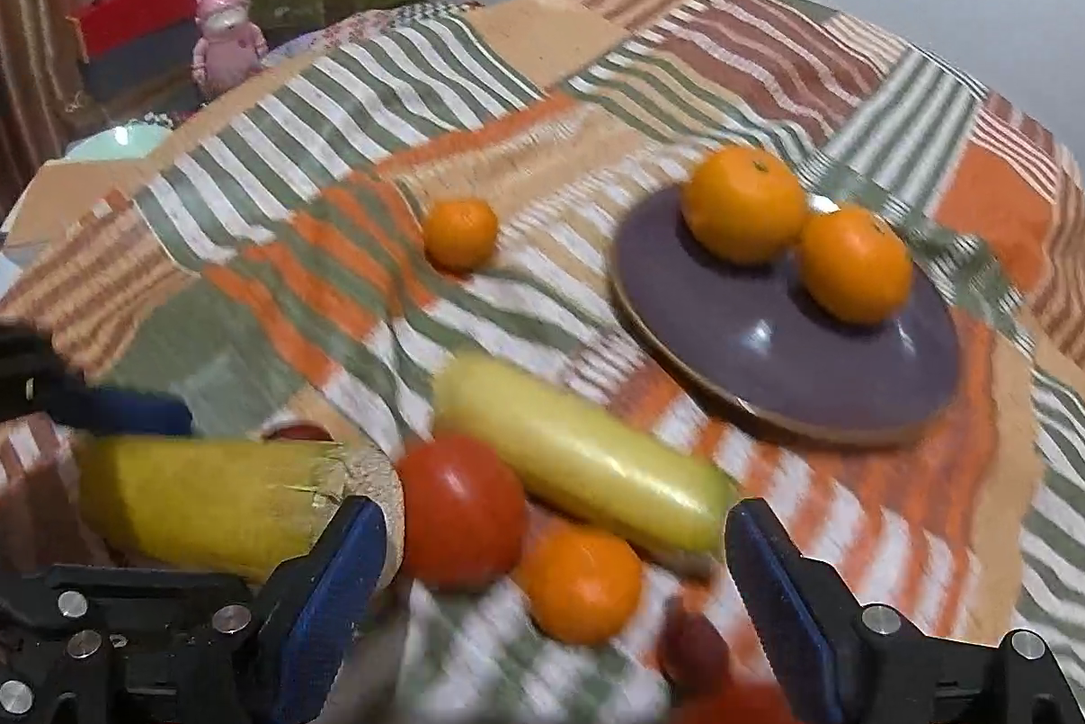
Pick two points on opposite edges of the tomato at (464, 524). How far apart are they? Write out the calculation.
True size ~ 4.5 cm
Opposite edges: (457, 434), (470, 591)
Size in pixels = sqrt((470 - 457)**2 + (591 - 434)**2) = 158 px
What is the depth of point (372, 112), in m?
0.331
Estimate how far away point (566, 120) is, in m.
0.380
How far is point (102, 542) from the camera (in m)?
0.129
